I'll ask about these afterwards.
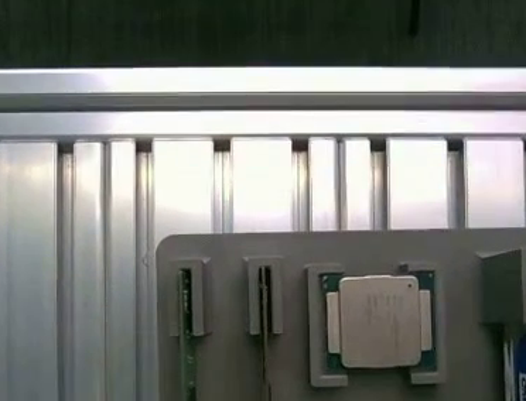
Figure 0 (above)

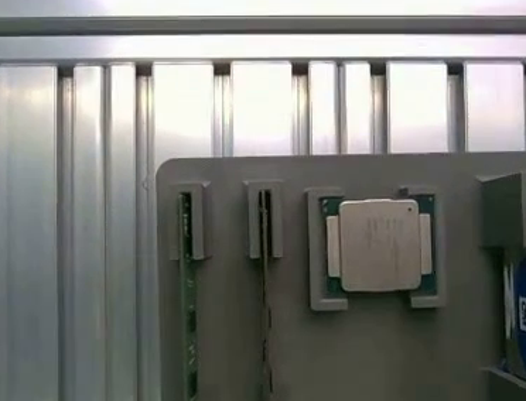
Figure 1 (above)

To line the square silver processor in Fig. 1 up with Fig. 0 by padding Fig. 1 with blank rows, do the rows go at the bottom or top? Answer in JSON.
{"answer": "top"}
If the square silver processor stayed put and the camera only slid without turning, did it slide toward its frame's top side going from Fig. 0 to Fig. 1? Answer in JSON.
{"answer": "no"}
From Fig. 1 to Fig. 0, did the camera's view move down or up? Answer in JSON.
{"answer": "up"}
